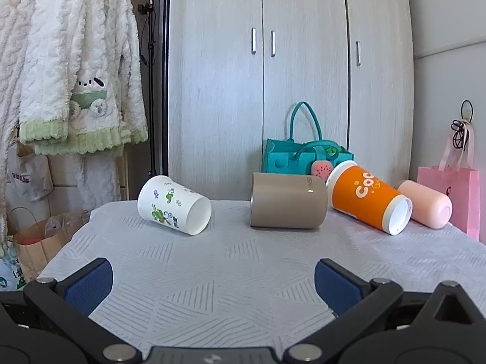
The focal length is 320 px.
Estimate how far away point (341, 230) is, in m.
0.43
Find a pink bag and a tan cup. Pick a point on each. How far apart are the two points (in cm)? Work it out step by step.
Pink bag: at (456, 180), depth ≈ 81.7 cm
Tan cup: at (282, 199), depth ≈ 40.9 cm
Difference in the image plane ≈ 73.0 cm
Depth difference = 81.7 − 40.9 = 40.8 cm
Total distance = √(difference in the image plane² + depth difference²) = √(73.0² + 40.8²) = 83.6 cm
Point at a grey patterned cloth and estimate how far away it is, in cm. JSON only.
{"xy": [233, 284], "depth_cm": 29.2}
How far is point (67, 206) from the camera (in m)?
1.28
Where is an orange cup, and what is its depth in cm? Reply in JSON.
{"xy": [358, 194], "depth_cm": 44.4}
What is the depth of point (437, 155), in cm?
102.7
